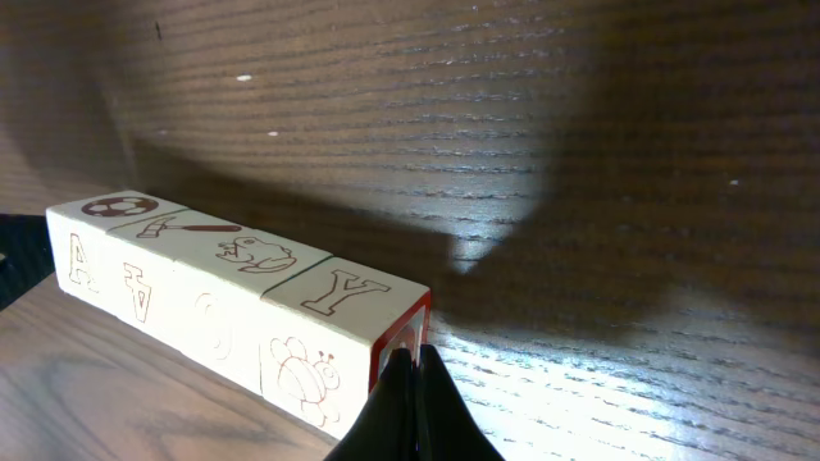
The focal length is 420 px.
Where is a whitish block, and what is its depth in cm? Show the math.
Pixel: (81, 219)
Opposite edges: (60, 286), (127, 191)
Apparent size = √((127 − 60)² + (286 − 191)²) = 116 px
Actual size ≈ 3.7 cm
Distance = focal length × actual size / apparent size = 420 × 3.7 / 116 = 13.4 cm
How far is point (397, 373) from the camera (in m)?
0.077
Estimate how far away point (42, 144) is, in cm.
17.8
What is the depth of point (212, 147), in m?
0.129
